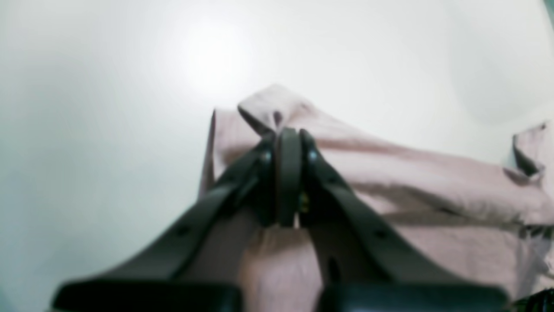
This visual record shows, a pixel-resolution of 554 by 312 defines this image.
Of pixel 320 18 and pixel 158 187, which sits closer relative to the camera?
pixel 158 187

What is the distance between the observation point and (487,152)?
0.301 m

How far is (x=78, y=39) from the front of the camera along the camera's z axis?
0.149 m

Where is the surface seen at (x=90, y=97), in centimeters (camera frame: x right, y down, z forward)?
(-12.3, -3.9, 15.0)

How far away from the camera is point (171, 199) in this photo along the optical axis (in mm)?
164

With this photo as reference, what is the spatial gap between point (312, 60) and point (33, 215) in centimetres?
22.8

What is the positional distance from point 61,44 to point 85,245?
0.126 metres

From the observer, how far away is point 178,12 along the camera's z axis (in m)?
0.175

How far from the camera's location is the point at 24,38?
13.8 cm

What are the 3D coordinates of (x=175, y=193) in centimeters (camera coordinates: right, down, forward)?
(-7.5, 2.4, 16.5)

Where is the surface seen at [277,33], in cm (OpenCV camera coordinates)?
(-0.4, -11.0, 20.5)

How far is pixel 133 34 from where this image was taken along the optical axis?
16.1cm

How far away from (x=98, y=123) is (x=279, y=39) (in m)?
0.152

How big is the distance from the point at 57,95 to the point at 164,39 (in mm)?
77

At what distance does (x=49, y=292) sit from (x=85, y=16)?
174 millimetres

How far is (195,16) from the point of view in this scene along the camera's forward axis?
18.0cm

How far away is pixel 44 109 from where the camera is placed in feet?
0.461

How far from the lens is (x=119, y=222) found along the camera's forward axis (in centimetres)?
15.2

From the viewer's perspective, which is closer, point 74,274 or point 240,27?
point 74,274

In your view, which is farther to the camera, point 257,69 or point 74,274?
point 257,69
